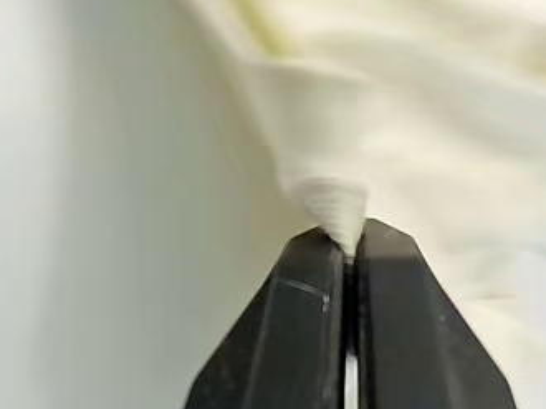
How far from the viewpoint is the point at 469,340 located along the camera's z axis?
6.3 cm

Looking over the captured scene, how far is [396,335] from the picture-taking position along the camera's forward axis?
6.2 centimetres

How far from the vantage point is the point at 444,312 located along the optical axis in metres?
0.07

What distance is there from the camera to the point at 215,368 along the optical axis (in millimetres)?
64

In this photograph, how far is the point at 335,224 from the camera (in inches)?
3.21

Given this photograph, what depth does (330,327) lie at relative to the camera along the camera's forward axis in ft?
0.21

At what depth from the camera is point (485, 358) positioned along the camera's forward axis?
6.1 cm
